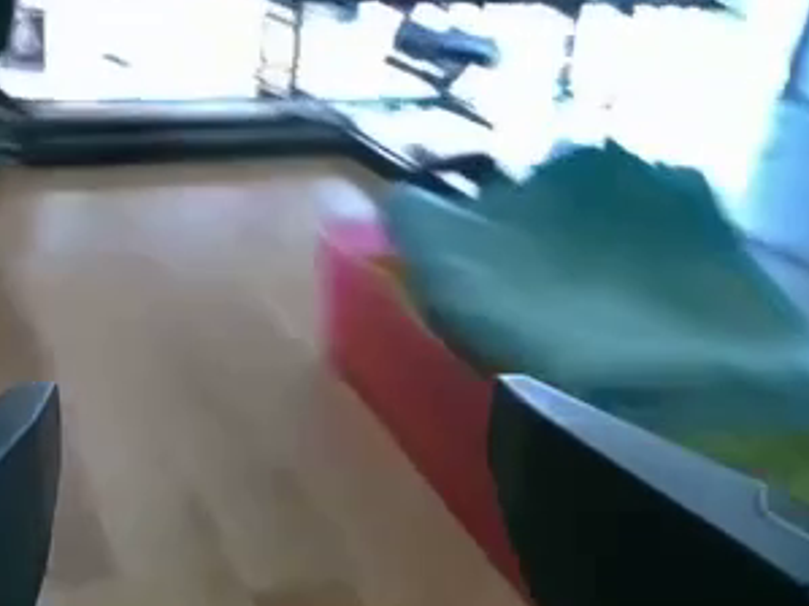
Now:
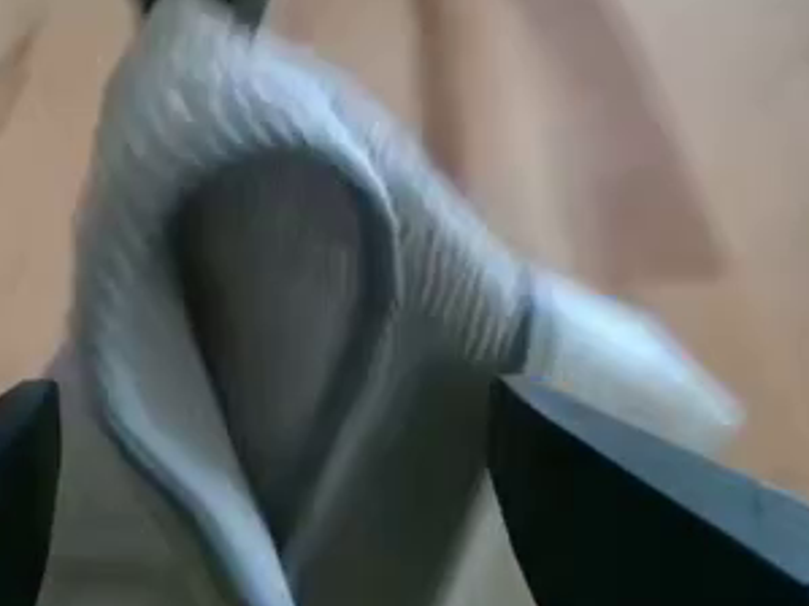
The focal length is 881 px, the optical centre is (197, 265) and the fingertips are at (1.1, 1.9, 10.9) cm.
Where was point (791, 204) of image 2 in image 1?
[160, 506]
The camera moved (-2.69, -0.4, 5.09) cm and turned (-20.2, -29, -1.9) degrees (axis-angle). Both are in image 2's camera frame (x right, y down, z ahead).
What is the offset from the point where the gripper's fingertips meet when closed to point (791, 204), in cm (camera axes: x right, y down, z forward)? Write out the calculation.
Same point in image 1: (160, 506)
Lens distortion: small
Corrected for the turn = (160, 506) rotated by (20.2, 29, 1.9) degrees = (632, 198)
Disparity in x = 632 − 791 = -159 px
Pixels from centre = 632 − 197 = 435 px
Depth = (focal length × move right − pixels from centre × move ahead) / disparity = (881 × (-2.69) − 435 × 5.09) / (-159) = (-2369.89 − 2214.15) / (-159) = -4584.04 / (-159) = 28.8 cm
Right of the camera ≈ 19.6 cm
Down from the camera ≈ -2.0 cm
Offset = (right, down, depth) − fingertips = (19.6, -2.0, 28.8) − (1.1, 1.9, 10.9) = (18.5, -3.9, 17.9) cm
Between the fingers? no
